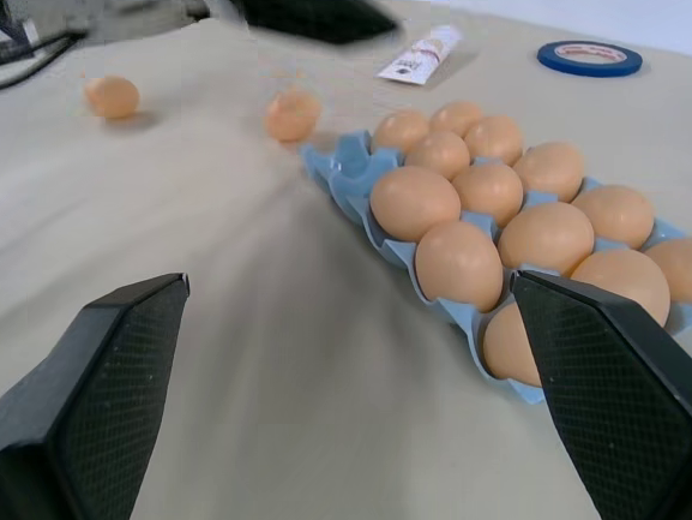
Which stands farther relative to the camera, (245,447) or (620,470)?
(245,447)

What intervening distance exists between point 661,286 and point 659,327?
0.166 metres

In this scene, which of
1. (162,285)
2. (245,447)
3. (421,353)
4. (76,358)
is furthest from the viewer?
(421,353)

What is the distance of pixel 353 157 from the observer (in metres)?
0.347

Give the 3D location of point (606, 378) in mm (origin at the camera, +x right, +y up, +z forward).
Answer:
(39, -18, 72)

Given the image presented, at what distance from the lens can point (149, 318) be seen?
79 mm

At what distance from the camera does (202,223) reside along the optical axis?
31.5 centimetres

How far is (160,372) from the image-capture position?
85 mm

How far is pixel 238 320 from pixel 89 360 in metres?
0.185

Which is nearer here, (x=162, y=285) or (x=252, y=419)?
(x=162, y=285)

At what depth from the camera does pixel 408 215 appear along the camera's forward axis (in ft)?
0.830

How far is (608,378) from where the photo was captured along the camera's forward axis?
0.071 metres

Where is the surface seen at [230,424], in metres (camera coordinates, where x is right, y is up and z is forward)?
(-0.049, -0.070, 0.200)

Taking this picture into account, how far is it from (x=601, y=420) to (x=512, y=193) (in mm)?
212

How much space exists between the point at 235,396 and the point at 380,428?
0.214 feet

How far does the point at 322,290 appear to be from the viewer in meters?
0.265

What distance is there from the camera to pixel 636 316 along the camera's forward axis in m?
0.074

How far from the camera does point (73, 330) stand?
6.9cm

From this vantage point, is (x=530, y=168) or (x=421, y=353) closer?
(x=421, y=353)

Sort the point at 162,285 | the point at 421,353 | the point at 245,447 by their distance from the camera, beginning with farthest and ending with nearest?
the point at 421,353
the point at 245,447
the point at 162,285

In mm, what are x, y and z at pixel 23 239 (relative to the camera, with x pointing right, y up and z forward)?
(-216, 14, 306)

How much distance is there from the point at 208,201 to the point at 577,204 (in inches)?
9.47

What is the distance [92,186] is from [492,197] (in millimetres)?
294
